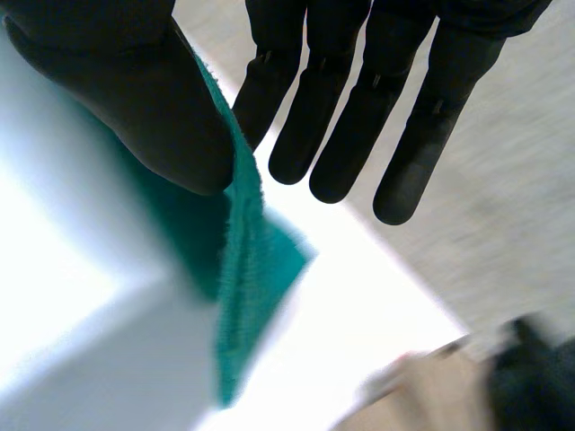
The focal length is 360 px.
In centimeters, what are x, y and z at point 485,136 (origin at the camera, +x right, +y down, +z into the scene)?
(29.2, -11.1, 51.0)

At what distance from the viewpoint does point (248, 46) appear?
0.66 meters

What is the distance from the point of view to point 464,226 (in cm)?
54.0

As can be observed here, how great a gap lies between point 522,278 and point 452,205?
0.15 metres

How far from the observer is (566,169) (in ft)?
1.57

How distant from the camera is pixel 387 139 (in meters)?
0.58

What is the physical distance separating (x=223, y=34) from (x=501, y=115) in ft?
1.67

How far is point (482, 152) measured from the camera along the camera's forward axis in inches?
20.30

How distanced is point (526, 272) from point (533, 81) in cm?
27.1

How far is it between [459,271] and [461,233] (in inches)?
2.47

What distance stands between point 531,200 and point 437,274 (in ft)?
0.57

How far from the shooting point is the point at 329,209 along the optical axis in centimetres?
52.3

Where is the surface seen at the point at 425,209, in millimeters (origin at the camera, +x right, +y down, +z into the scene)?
(226, -5, 566)

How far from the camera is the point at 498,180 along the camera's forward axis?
515mm

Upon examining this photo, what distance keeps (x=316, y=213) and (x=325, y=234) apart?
1.54 inches

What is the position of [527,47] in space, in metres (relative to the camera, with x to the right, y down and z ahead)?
(0.325, -0.221, 0.468)

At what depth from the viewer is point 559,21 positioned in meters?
0.45

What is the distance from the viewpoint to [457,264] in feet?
1.82
